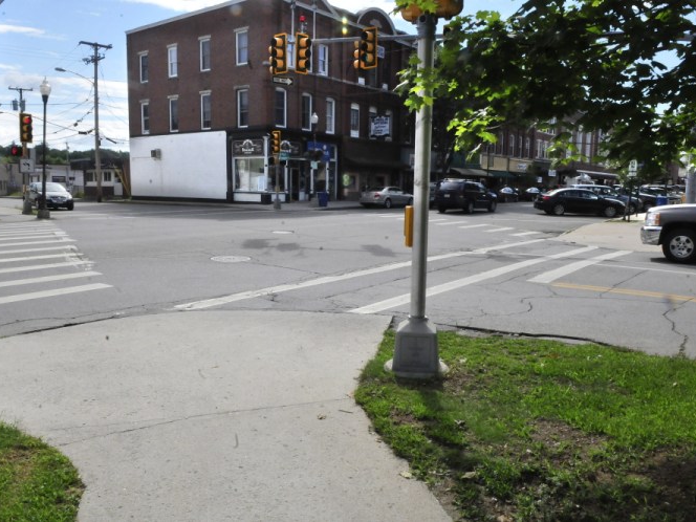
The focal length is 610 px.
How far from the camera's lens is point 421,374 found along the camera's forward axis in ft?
17.1

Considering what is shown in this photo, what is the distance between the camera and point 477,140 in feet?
13.0

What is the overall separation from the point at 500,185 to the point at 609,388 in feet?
207

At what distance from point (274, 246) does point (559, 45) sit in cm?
1216

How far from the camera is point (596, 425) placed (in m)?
4.15

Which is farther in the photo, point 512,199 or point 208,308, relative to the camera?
point 512,199

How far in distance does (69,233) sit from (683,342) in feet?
54.0

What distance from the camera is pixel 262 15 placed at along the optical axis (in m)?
38.2

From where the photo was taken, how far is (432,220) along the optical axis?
25978mm

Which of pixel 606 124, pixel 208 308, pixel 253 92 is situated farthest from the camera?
pixel 253 92

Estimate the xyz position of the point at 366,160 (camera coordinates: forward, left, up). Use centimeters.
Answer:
(4587, -138, 751)

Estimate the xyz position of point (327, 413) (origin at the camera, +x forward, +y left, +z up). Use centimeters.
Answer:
(453, 15, -113)

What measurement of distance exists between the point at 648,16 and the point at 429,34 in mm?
1933

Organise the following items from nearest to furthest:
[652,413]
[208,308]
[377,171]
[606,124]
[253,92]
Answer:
[606,124], [652,413], [208,308], [253,92], [377,171]

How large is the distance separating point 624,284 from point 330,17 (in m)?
35.4

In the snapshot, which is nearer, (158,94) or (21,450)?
(21,450)

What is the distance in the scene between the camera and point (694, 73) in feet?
10.3

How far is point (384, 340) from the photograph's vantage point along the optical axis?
6.62 metres

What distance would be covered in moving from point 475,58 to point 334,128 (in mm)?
41515

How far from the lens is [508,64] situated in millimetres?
3370

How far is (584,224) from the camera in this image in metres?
27.3

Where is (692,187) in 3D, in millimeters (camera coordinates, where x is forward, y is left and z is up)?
(21323, -12020, 2579)

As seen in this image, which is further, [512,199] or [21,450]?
[512,199]
